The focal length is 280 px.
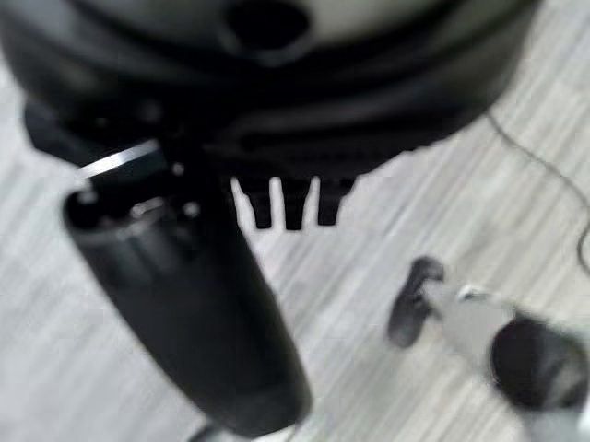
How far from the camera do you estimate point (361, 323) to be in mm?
541

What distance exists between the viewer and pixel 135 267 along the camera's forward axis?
6.8cm

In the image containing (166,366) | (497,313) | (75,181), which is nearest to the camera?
(166,366)

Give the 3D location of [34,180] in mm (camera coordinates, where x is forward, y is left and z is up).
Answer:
(524, 491, 94)

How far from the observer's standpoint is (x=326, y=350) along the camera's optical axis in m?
0.544

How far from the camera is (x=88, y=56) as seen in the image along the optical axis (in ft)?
0.152

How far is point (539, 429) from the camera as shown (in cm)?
25.7

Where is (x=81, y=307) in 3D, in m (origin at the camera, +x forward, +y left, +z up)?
(0.535, 0.409, -0.148)

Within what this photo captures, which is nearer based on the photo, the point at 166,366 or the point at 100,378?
the point at 166,366

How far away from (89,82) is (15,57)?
0.013 meters

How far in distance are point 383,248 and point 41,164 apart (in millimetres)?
668

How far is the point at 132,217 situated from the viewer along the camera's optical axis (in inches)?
2.67

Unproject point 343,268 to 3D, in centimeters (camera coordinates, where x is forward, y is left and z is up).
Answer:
(53.8, -9.5, -7.4)

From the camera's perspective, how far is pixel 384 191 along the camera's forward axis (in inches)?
21.04

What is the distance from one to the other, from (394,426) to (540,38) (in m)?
0.814

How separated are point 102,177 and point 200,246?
27 millimetres

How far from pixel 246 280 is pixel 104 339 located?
0.607 metres

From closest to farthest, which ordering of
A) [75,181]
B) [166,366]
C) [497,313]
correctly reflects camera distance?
1. [166,366]
2. [497,313]
3. [75,181]

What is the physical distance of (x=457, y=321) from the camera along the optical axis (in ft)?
1.265

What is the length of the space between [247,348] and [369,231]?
476 mm

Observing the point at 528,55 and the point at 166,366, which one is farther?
the point at 528,55

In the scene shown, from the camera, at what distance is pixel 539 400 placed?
258 millimetres
